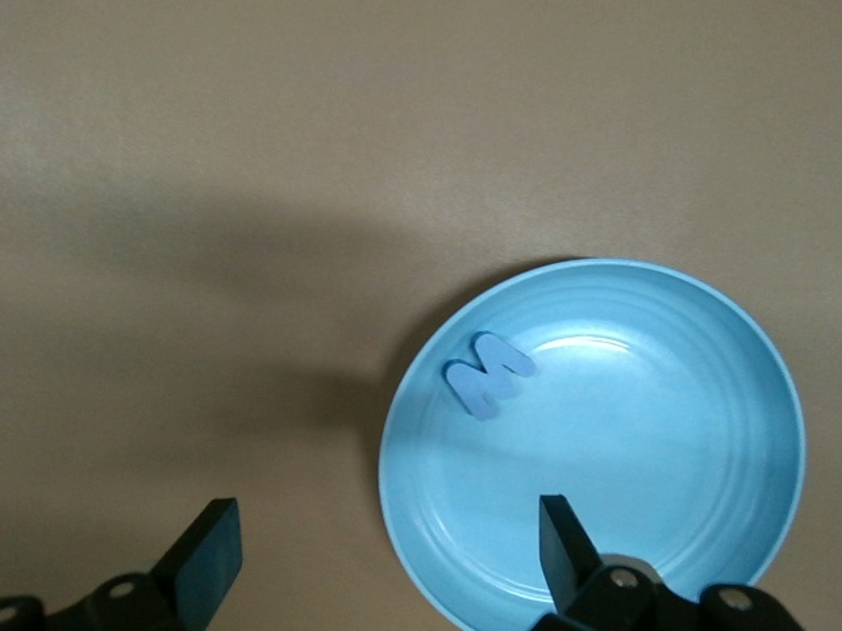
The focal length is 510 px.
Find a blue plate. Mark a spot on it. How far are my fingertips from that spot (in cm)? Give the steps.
Where the fingertips would meet: pixel (390, 502), depth ≈ 16.4 cm
Blue plate: pixel (647, 408), depth ≈ 25.1 cm
Forward = object depth - fingertip depth = 25.1 - 16.4 = 8.7 cm
Right of the fingertips ≈ 12.2 cm
Down from the fingertips ≈ -1.5 cm
Straight-line distance = sqrt(forward^2 + right^2 + down^2) = sqrt(8.7^2 + 12.2^2 + (-1.5)^2) = 15.1 cm
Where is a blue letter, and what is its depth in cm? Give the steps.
Location: (475, 387)
Edges: (461, 398), (512, 347)
Apparent size = sqrt((512 - 461)^2 + (398 - 347)^2) = 72 px
Physical size ≈ 3.4 cm
Distance from the camera = focal length * physical size / apparent size = 510 * 3.4 / 72 = 24.1 cm
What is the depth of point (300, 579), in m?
0.262
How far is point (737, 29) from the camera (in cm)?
23.3
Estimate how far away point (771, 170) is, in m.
0.242
